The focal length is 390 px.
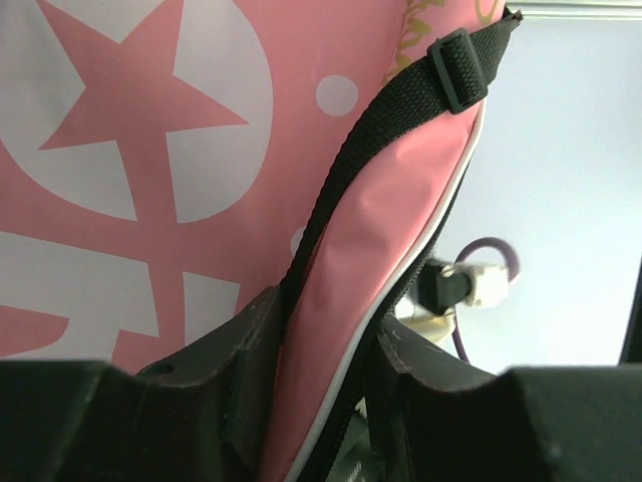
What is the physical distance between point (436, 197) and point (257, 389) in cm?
7.8

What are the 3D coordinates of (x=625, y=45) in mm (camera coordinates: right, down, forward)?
(433, -284, 555)

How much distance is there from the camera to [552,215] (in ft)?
2.120

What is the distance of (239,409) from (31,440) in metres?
0.052

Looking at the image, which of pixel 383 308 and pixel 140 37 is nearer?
pixel 383 308

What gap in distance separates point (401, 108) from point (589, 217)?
65.5 cm

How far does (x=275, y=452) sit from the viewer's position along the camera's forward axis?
0.120 meters

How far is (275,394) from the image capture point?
0.128 metres

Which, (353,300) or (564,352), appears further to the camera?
(564,352)

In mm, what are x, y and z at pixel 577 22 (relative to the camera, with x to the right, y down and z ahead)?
(371, -323, 563)

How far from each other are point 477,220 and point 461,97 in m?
0.602

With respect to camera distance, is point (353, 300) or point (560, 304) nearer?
point (353, 300)

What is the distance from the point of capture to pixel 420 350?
0.086 metres

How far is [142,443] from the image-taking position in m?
0.045

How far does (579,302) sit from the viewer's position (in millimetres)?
659

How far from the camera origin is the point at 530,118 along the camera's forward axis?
0.617 meters

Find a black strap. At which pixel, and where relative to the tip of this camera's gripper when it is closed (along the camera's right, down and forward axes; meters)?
(401, 100), offset (0.027, -0.065, -0.026)

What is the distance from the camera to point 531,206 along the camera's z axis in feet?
2.136
